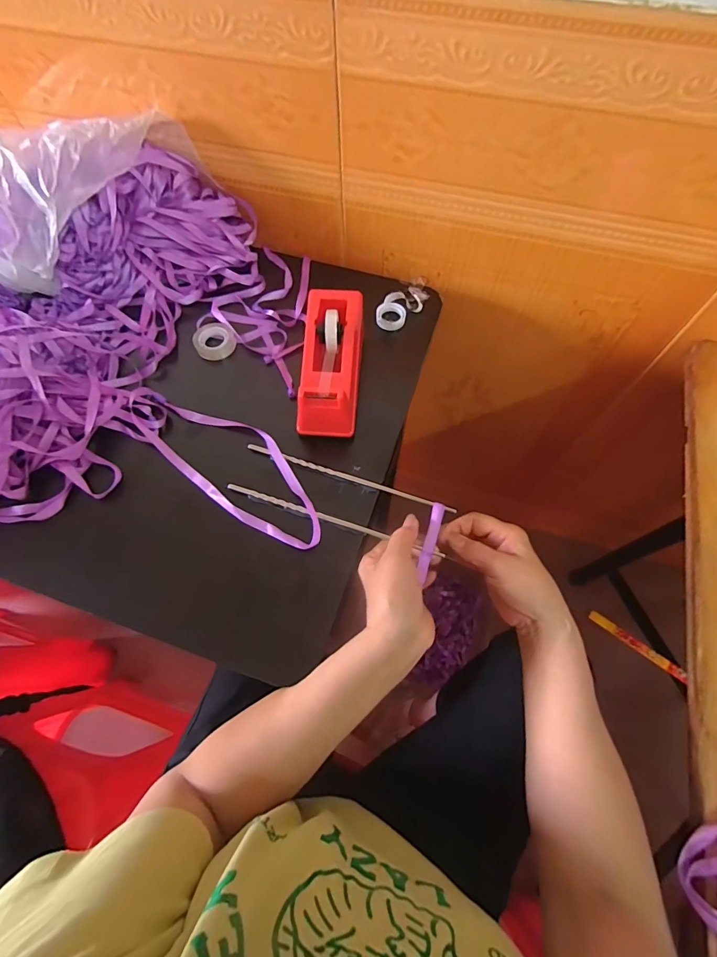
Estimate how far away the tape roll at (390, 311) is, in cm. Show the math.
Edge pixels: (393, 292), (392, 332)
Real span ≈ 5.0 cm
Apparent span = sqrt((393 - 392)^2 + (332 - 292)^2) = 40 px
Focal length ≈ 420 px
Distance from the camera = focal length * real span / apparent span = 420 * 5.0 / 40 = 52.5 cm
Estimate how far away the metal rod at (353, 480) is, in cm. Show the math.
Edge pixels: (246, 446), (456, 512)
Real span ≈ 22.6 cm
Apparent span = sqrt((456 - 246)^2 + (512 - 446)^2) = 220 px
Distance from the camera = focal length * real span / apparent span = 420 * 22.6 / 220 = 43.1 cm
